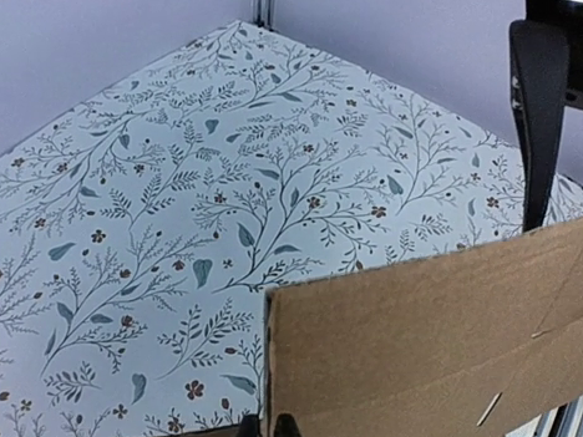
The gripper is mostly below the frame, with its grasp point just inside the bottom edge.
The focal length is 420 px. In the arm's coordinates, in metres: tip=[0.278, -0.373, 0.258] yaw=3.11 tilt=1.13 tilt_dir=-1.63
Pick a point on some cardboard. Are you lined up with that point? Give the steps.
Cardboard: pixel (404, 367)
Going straight down, the gripper lands at: (268, 434)
Offset right in the image ≈ 0.039 m
Offset up in the image ≈ 0.019 m
Image right, in the arm's axes = (cos(yaw), sin(yaw)) = (cos(3.11), sin(3.11)) = (-1.000, 0.032)
Image up, in the arm's axes = (-sin(yaw), cos(yaw)) = (-0.032, -1.000)
Move = offset right * image right + offset up * image up = 0.039 * (-1.000, 0.032) + 0.019 * (-0.032, -1.000) = (-0.040, -0.018) m
Goal = tip + move = (0.278, -0.373) + (-0.040, -0.018) = (0.238, -0.391) m
Distance to move = sqrt((-0.040)^2 + (-0.018)^2) = 0.044 m
Lined up (within 0.02 m)? 0.044 >= 0.02, so no
